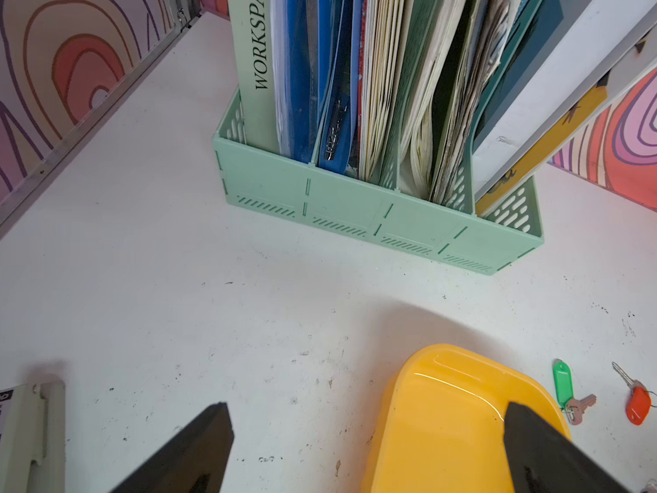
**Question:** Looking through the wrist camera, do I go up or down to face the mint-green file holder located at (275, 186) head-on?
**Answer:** Up

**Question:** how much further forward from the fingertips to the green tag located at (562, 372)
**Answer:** 19 centimetres

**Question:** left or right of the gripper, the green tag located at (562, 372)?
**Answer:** Right

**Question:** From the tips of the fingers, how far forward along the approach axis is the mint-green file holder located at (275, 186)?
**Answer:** 21 centimetres

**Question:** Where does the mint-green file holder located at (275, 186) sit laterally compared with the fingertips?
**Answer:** Left 8 centimetres

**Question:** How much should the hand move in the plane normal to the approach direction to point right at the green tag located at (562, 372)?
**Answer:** Right 23 centimetres / down 18 centimetres

